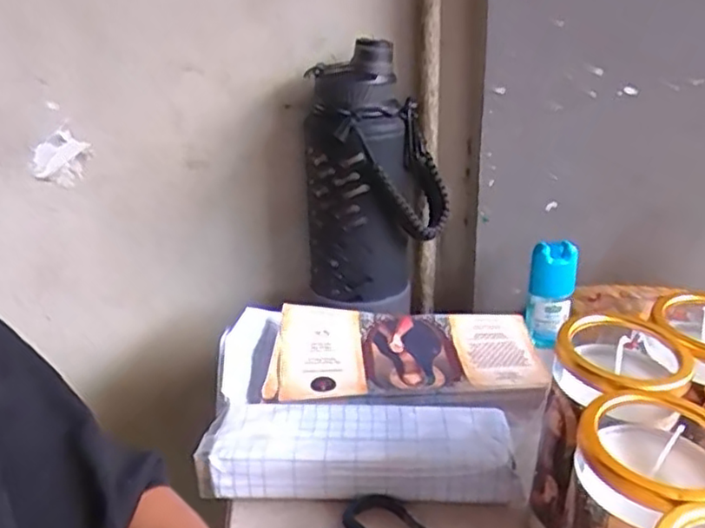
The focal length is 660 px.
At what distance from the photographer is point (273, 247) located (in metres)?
0.696

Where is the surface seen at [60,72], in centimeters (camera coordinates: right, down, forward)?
(-26.7, -17.5, 59.9)

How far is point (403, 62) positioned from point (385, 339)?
245 mm

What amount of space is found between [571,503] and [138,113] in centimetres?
50.5

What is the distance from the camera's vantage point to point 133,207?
0.656 meters

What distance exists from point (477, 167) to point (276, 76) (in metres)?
0.209

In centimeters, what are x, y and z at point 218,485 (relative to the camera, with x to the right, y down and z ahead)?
(-8.8, 14.6, 43.1)

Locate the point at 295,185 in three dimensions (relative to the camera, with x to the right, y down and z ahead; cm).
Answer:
(-5.7, -7.9, 66.0)

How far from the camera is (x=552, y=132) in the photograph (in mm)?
601

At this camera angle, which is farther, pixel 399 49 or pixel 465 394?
pixel 399 49

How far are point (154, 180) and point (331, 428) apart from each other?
1.081ft

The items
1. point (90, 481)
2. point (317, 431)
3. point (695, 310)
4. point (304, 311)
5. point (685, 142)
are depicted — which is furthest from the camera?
point (685, 142)

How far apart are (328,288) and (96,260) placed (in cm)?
24.9

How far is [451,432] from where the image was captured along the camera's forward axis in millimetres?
445

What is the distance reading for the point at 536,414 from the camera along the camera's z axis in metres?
0.475

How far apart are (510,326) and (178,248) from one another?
1.115 ft

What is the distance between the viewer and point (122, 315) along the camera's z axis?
2.267 ft

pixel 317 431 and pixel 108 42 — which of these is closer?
pixel 317 431

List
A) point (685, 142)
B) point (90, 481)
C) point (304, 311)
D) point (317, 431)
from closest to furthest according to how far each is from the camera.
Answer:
point (90, 481) < point (317, 431) < point (304, 311) < point (685, 142)

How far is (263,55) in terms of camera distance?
1.963 feet

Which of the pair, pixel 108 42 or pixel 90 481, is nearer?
pixel 90 481

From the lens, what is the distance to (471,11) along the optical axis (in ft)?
1.793

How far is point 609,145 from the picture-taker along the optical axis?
0.646 m
